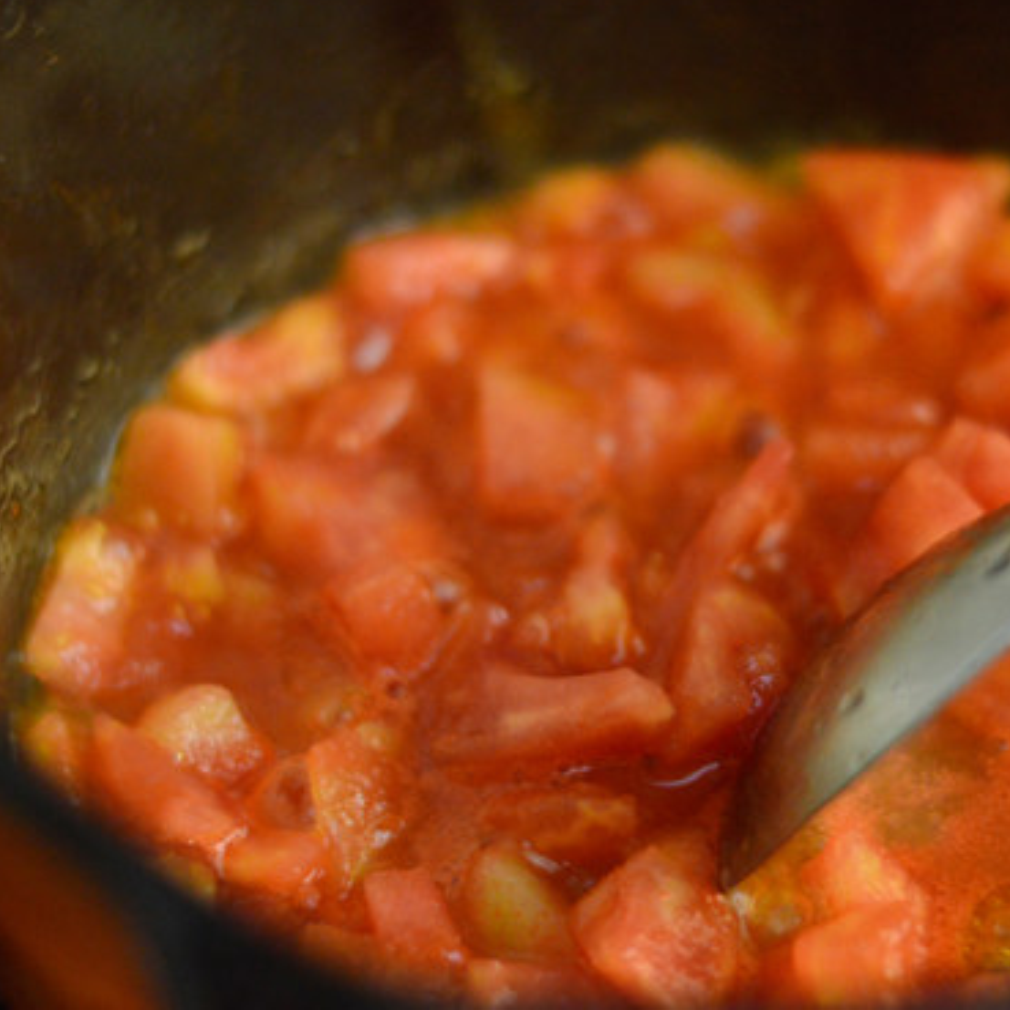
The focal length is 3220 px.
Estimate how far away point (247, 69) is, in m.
0.376
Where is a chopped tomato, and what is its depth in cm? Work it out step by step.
Pixel: (557, 718)
Endpoints: (436, 737), (671, 710)
Span in pixels = √((671 - 436)² + (737 - 710)²) = 237 px
Real span ≈ 2.5 cm
Depth = focal length · real span / span in pixels = 3220 · 2.5 / 237 = 34.0 cm
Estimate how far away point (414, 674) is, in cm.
35.5
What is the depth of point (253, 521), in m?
0.375
